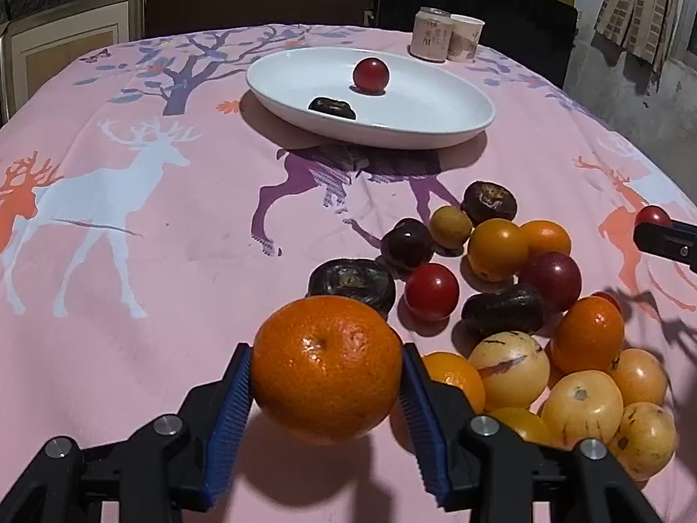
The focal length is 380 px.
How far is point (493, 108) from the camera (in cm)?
33.3
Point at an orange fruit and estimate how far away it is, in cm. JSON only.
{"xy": [325, 356], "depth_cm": 10.0}
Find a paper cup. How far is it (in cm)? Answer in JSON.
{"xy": [469, 28], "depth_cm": 52.8}
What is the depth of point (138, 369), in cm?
15.7
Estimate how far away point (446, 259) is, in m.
0.229
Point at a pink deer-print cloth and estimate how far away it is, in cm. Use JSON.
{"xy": [177, 214], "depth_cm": 23.6}
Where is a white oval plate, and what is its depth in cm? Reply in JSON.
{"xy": [427, 108], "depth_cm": 38.5}
